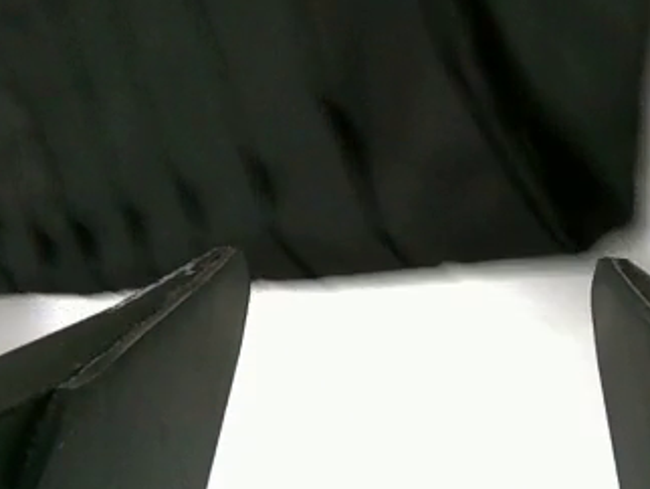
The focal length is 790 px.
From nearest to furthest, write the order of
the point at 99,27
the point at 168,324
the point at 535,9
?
the point at 168,324 → the point at 535,9 → the point at 99,27

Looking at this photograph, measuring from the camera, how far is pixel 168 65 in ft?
0.96

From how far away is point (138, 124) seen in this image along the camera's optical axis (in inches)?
12.50

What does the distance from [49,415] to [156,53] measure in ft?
0.75

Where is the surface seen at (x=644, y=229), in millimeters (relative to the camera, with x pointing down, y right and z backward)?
(-4, 84, -200)

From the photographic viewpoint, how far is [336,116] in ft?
0.81

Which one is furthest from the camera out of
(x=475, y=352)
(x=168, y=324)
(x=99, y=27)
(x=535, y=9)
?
(x=99, y=27)

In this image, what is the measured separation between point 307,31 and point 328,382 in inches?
5.40

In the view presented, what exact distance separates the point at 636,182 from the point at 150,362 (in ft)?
0.45

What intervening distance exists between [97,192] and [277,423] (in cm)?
12.4

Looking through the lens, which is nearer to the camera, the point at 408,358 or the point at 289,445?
the point at 408,358

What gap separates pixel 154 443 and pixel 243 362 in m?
0.23

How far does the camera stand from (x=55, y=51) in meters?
0.35

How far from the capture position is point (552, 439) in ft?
0.81

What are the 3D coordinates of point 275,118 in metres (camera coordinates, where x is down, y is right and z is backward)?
(-0.041, -0.016, -0.262)

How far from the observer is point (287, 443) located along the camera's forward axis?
34.4 centimetres

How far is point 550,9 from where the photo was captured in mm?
190

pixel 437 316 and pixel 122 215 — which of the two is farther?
pixel 122 215

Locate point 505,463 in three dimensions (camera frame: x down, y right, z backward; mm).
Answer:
(73, 61, -263)

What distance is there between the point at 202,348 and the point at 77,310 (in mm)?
330

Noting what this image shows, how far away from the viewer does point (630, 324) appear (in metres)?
0.12

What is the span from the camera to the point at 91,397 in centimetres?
9.6

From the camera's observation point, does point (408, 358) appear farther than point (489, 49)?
Yes
